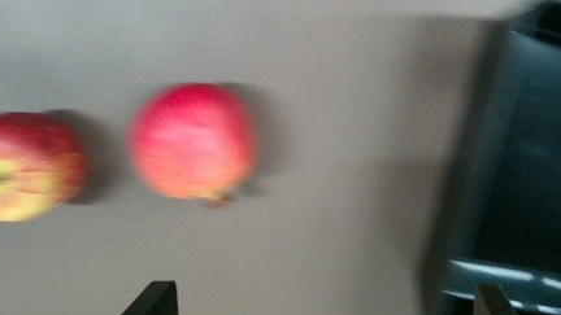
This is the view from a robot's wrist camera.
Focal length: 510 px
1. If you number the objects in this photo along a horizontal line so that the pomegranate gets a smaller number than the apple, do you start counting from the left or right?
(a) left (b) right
(b)
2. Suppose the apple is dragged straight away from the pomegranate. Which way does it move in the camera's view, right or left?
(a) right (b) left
(b)
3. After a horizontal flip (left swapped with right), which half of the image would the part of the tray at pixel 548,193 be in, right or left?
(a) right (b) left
(b)
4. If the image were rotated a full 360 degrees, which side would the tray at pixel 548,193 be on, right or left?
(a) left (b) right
(b)
